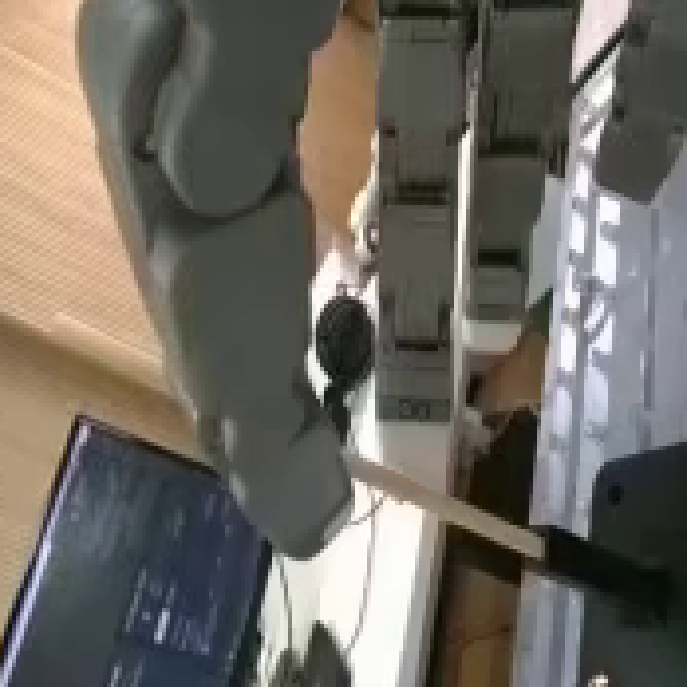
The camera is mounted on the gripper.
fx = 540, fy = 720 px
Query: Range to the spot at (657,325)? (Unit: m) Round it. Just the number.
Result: 0.20
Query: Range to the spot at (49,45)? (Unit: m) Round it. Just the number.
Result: 2.64
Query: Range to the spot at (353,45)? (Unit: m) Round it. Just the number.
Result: 3.31
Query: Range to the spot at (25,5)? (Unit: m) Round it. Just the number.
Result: 2.66
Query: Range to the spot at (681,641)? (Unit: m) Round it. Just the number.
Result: 0.14
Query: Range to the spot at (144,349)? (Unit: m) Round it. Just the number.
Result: 2.40
